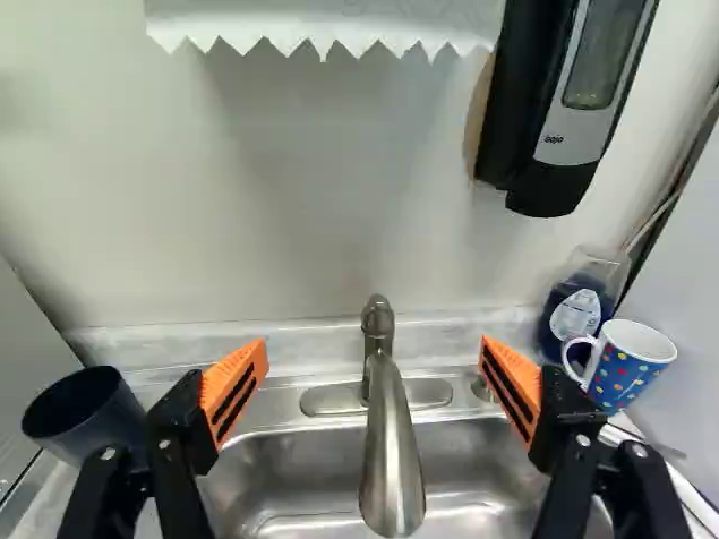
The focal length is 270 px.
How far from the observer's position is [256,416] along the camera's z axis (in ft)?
1.44

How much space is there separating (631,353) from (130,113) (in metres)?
0.71

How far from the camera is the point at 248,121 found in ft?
1.14

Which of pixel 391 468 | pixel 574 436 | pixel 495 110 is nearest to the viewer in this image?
pixel 574 436

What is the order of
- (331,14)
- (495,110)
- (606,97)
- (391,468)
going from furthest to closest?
(495,110) → (606,97) → (391,468) → (331,14)

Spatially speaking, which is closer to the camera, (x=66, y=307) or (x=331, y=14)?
(x=331, y=14)

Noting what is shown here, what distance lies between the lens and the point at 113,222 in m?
0.40

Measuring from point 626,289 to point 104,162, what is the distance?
0.80m

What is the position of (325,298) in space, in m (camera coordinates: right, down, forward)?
(-0.060, 0.052, 0.483)

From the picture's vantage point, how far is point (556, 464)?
0.09m

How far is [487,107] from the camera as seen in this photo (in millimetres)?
345

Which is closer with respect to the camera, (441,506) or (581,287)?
(581,287)

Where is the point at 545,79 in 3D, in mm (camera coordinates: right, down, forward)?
(180, -184, 258)

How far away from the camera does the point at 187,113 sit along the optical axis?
13.36 inches

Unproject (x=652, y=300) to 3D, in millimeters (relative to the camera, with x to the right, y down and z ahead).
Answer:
(447, 47, 384)

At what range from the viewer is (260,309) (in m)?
0.49

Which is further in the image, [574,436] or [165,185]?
[165,185]

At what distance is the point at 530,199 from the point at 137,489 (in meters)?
0.40

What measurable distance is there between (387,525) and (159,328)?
488 millimetres

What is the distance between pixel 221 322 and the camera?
1.626ft

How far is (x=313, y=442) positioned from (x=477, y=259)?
0.40 m

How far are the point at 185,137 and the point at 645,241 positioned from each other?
0.69 meters

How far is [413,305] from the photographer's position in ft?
1.64
